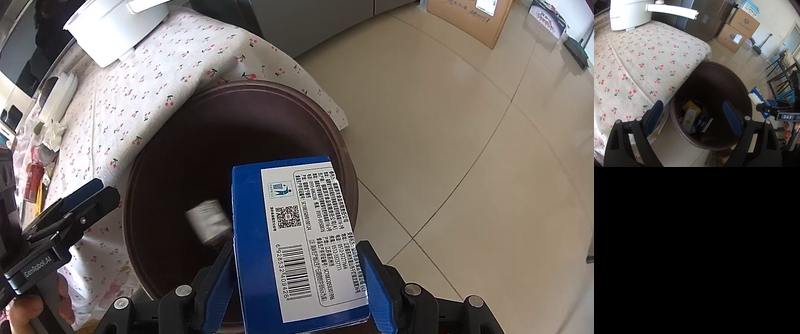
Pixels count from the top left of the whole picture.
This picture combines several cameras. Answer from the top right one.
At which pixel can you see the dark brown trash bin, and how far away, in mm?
[740, 81], 273 mm

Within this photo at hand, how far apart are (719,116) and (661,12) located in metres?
0.528

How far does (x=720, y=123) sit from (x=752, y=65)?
119.6 centimetres

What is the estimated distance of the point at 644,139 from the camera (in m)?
0.043

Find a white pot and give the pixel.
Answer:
(630, 10)

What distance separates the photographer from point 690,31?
451mm

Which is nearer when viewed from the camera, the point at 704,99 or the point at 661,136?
the point at 661,136

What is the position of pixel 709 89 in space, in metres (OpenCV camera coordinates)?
(0.057, 0.027, 0.372)

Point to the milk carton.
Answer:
[689, 118]

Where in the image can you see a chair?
(783, 75)

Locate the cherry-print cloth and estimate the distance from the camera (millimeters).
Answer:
(636, 64), 136 millimeters

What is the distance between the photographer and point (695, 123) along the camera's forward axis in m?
0.414

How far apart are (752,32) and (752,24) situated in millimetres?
121

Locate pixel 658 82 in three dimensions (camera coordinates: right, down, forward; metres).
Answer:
(-0.068, -0.001, 0.134)

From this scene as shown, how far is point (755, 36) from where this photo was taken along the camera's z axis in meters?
1.625

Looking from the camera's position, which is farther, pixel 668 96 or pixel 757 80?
pixel 757 80

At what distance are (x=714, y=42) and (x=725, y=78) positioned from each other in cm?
84.9

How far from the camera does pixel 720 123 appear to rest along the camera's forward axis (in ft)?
1.117

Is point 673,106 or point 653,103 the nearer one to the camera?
point 653,103

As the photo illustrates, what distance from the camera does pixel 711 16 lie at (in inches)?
19.38

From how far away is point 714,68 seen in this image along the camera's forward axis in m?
0.278

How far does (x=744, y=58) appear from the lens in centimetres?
110.6
